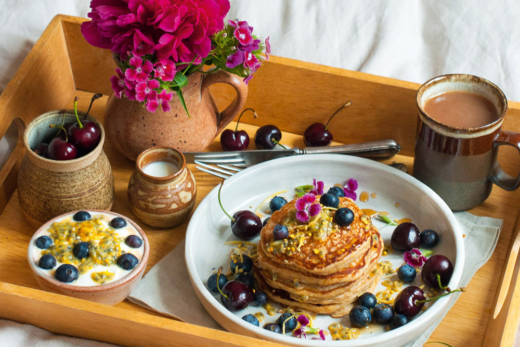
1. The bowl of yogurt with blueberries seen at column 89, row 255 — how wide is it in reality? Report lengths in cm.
9.3 cm
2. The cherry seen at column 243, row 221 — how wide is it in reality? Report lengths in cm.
2.3 cm
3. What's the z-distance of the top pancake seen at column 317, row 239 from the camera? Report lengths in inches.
28.6 in
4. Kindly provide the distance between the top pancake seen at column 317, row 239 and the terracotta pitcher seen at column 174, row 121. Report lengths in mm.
177 mm
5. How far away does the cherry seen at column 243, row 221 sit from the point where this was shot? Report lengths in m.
0.780 m
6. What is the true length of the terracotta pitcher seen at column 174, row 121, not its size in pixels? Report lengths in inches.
5.0 in
